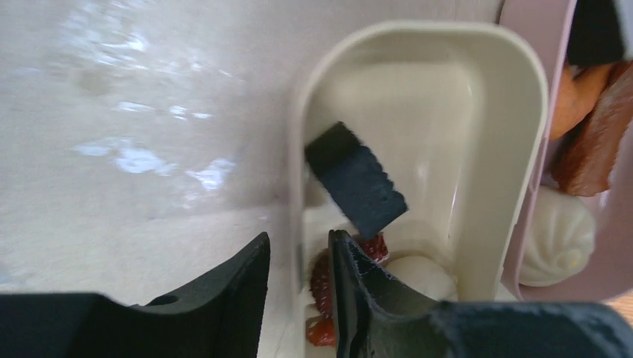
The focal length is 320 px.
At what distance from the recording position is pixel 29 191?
144mm

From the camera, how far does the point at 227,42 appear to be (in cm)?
13.5

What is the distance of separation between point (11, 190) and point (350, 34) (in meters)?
0.17

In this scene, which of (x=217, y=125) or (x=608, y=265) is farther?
(x=608, y=265)

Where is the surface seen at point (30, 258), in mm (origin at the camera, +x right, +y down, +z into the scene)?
(-143, 38, 156)

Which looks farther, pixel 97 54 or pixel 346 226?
pixel 346 226

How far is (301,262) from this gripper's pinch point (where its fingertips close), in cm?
3.4

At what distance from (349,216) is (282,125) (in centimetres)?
5.7

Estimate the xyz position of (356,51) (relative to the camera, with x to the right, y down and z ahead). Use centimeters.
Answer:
(1.6, -5.9, 14.4)

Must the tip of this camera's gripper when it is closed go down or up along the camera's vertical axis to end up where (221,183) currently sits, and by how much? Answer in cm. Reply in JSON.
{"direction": "up", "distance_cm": 2.3}

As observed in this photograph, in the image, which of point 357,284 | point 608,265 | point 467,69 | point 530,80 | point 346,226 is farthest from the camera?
point 608,265

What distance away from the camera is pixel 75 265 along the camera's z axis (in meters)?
0.16

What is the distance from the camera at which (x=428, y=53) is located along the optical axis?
149mm

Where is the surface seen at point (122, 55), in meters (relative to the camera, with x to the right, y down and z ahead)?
(-0.082, -0.052, 0.130)

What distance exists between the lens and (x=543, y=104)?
0.13 m

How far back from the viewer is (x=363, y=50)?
0.14m

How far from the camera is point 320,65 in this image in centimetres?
14.2

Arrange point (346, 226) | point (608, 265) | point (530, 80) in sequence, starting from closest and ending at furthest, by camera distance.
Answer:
point (530, 80)
point (346, 226)
point (608, 265)

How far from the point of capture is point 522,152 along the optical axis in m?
0.14

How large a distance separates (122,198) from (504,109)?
0.607 ft

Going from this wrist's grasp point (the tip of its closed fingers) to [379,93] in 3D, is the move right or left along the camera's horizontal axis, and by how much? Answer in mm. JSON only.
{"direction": "right", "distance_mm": 36}

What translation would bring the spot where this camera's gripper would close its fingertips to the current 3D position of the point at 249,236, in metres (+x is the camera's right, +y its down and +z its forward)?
(-0.031, 0.005, 0.025)

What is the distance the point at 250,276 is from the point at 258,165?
0.07 metres

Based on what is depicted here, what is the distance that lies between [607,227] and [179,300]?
0.26 metres

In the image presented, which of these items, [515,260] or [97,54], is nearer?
[97,54]

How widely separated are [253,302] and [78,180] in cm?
10.6

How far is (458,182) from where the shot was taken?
182 mm
